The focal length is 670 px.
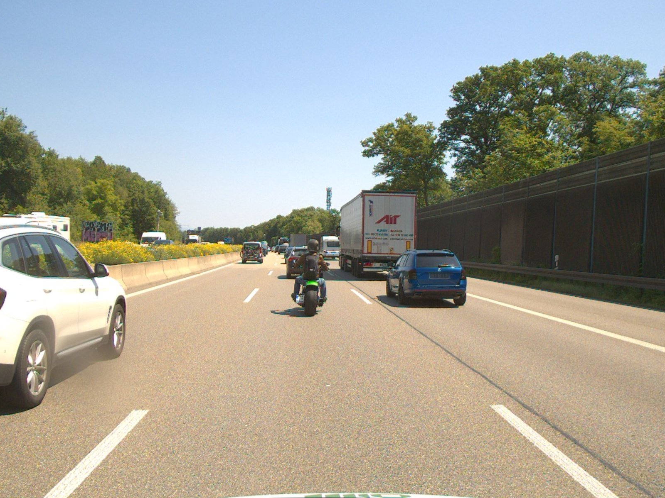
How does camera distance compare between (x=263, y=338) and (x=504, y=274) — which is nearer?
(x=263, y=338)

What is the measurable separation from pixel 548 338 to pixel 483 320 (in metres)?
2.90

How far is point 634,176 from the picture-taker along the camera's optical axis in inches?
947

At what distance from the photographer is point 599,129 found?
77.3m

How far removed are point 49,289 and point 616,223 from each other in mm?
22826

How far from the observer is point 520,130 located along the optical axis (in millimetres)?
73797

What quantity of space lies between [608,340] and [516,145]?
6328 centimetres

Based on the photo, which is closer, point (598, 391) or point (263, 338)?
point (598, 391)

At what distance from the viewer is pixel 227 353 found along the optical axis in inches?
382

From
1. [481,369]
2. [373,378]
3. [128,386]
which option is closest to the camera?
[128,386]

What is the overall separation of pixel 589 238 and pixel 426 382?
21.8 m

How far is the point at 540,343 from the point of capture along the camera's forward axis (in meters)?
11.1

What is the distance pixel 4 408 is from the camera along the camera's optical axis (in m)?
5.60

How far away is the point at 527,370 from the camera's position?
862cm

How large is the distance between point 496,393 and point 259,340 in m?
4.74

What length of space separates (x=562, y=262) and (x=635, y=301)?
9790 millimetres

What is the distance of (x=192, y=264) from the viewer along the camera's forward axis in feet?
123

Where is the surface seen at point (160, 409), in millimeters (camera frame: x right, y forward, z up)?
(-1621, 6312, -1446)

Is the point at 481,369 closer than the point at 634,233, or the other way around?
the point at 481,369

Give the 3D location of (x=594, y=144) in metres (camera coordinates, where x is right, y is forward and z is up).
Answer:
(30.13, 77.62, 11.50)

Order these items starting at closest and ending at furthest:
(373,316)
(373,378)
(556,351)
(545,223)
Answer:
(373,378), (556,351), (373,316), (545,223)

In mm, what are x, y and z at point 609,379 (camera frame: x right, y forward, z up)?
(3341, 8148, -1498)

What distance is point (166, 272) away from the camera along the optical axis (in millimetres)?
29823
